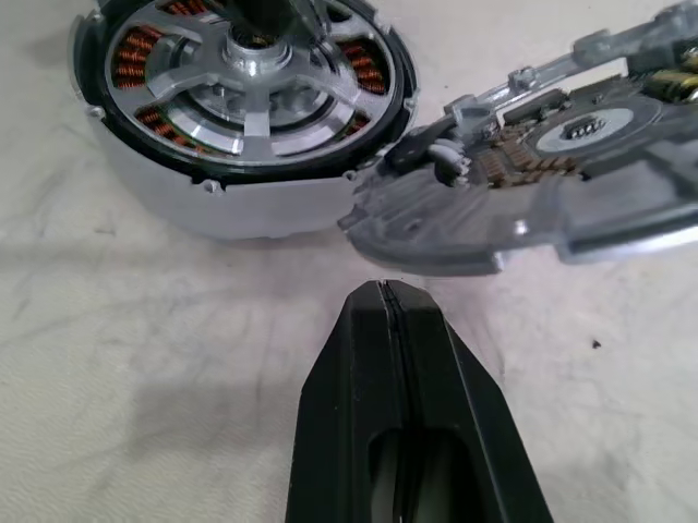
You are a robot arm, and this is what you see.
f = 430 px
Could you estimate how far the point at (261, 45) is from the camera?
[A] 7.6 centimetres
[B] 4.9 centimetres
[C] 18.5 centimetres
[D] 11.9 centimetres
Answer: D
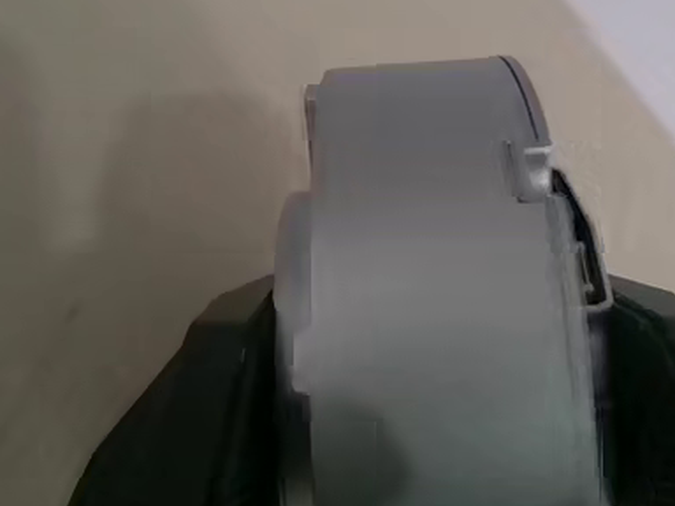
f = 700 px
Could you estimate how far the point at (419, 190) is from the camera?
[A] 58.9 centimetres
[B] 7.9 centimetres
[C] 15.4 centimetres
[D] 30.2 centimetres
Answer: B
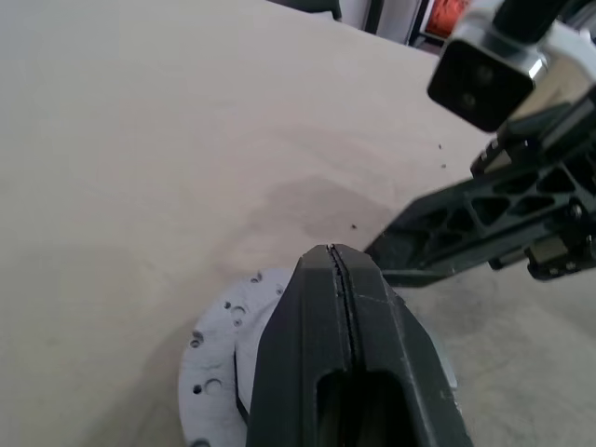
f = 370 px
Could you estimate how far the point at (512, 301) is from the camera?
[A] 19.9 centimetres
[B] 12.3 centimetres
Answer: A
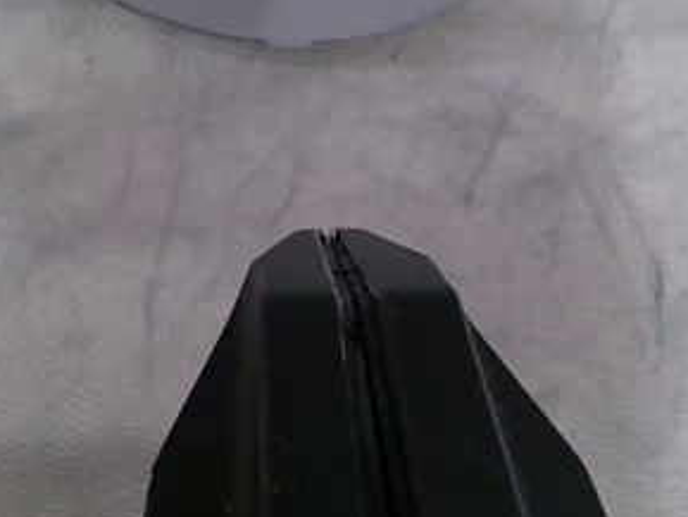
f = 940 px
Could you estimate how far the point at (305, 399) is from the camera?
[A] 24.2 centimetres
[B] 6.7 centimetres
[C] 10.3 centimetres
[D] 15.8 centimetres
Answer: B
